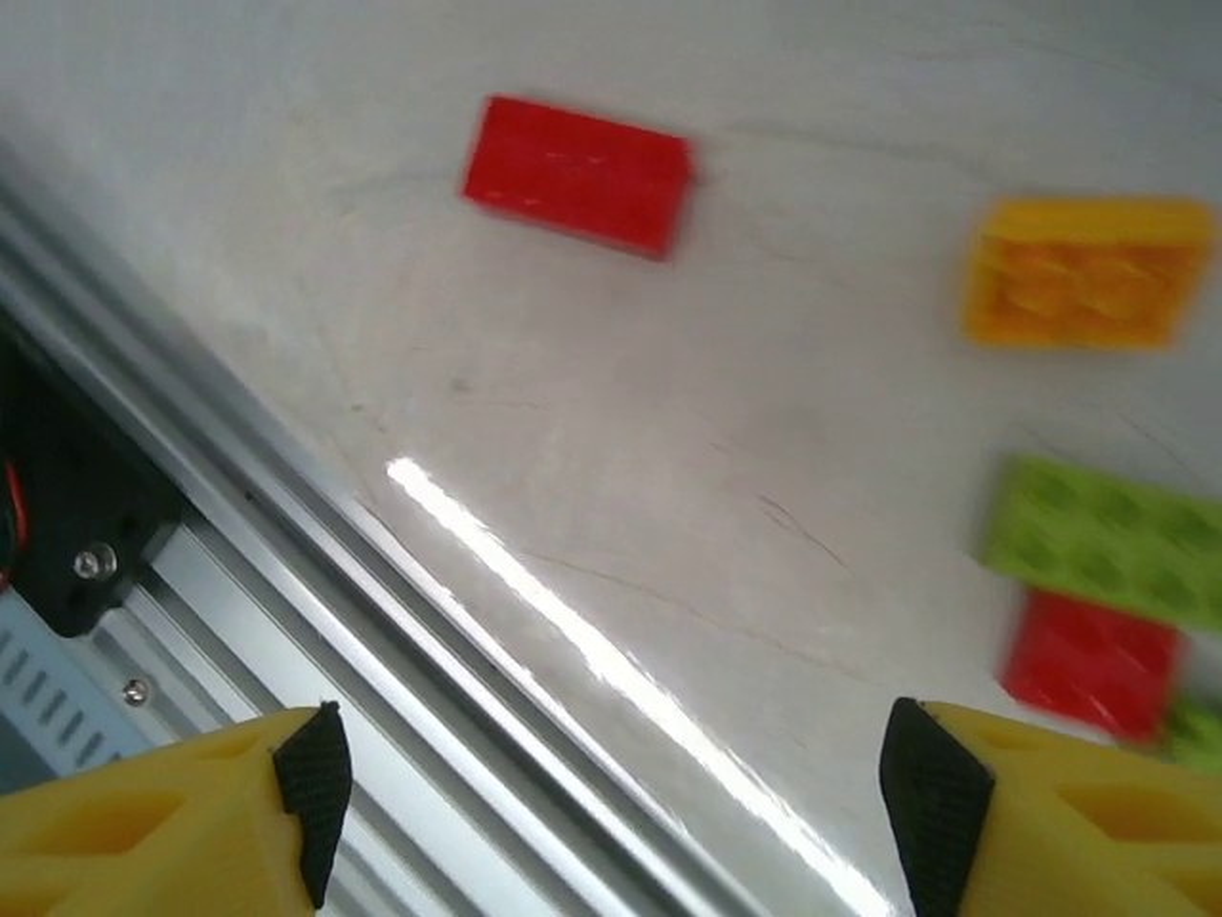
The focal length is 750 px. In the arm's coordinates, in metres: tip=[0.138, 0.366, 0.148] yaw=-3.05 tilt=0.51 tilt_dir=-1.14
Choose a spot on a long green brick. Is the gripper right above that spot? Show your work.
Long green brick: at (1083, 533)
Where the gripper would land: (696, 584)
Gap right in the image ≈ 0.099 m
Gap up in the image ≈ 0.016 m
Image right, in the arm's axes = (cos(yaw), sin(yaw)) = (cos(-3.05), sin(-3.05)) = (-0.996, -0.091)
Image up, in the arm's axes = (-sin(yaw), cos(yaw)) = (0.091, -0.996)
Move = gap right * image right + gap up * image up = 0.099 * (-0.996, -0.091) + 0.016 * (0.091, -0.996) = (-0.097, -0.025) m
Goal = tip + move = (0.138, 0.366) + (-0.097, -0.025) = (0.041, 0.341) m
Length of the move = sqrt((-0.097)^2 + (-0.025)^2) = 0.100 m
Lined up (within 0.02 m)? 0.100 >= 0.02, so no
